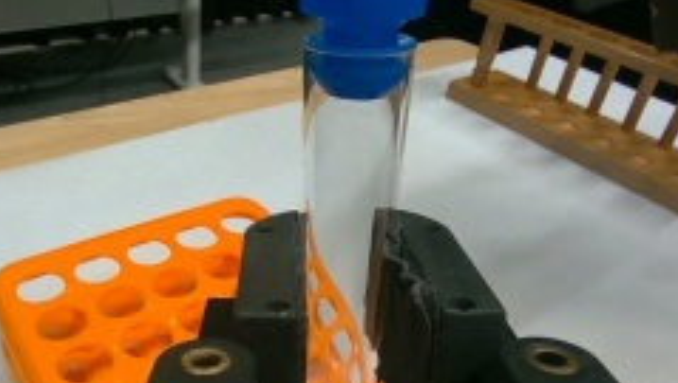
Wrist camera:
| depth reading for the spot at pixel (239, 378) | 2.6 in |
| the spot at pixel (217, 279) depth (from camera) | 9.4 in |
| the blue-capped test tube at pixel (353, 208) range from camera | 3.1 in |
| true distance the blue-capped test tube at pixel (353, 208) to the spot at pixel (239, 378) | 1.0 in |
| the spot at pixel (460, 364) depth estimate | 3.0 in |
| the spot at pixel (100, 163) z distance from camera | 15.4 in |
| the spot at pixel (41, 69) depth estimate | 77.1 in |
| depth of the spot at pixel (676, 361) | 12.3 in |
